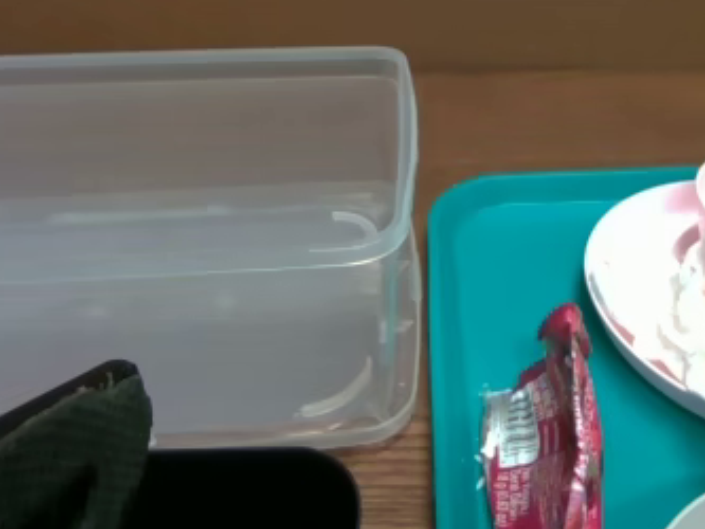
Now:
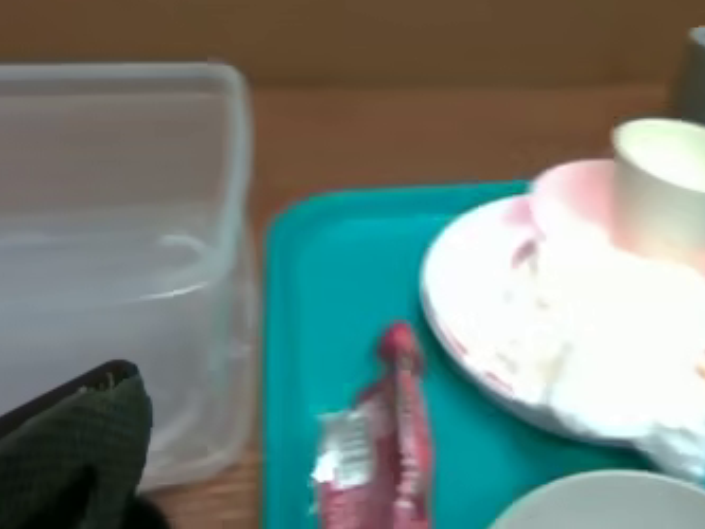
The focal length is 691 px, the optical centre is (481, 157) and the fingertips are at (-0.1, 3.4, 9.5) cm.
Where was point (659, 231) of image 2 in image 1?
out of view
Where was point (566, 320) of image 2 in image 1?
out of view
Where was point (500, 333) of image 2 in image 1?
[668, 321]
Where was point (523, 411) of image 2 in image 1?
[695, 404]
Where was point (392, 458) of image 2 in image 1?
[563, 439]
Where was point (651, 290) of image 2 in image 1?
out of view
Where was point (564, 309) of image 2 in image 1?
out of view
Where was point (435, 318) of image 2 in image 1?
[599, 303]
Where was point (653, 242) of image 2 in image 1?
out of view
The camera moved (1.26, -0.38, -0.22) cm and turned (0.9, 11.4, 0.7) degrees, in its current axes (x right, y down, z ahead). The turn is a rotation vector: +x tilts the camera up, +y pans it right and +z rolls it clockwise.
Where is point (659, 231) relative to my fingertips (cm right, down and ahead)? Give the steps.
Same point in image 1: out of view, so can't triangulate
Depth by eye ≈ 33.4 cm
Right of the camera = (x − centre x) × depth ÷ focal length = (659 − 481) × 33.4 ÷ 691 = 8.6 cm
Down from the camera = (y − centre y) × depth ÷ focal length = (231 − 157) × 33.4 ÷ 691 = 3.6 cm
From the fingertips = (right, down, depth) − fingertips = (8.6, 3.6, 33.4) − (-0.1, 3.4, 9.5) = (8.7, 0.2, 23.9) cm
Between the fingers? no
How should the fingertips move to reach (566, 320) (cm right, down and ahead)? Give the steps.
Same point in image 1: out of view, so can't triangulate
Depth by eye ≈ 30.4 cm
Right of the camera = (x − centre x) × depth ÷ focal length = (566 − 481) × 30.4 ÷ 691 = 3.7 cm
Down from the camera = (y − centre y) × depth ÷ focal length = (320 − 157) × 30.4 ÷ 691 = 7.2 cm
From the fingertips = (right, down, depth) − fingertips = (3.7, 7.2, 30.4) − (-0.1, 3.4, 9.5) = (3.8, 3.8, 20.9) cm
Between the fingers? no
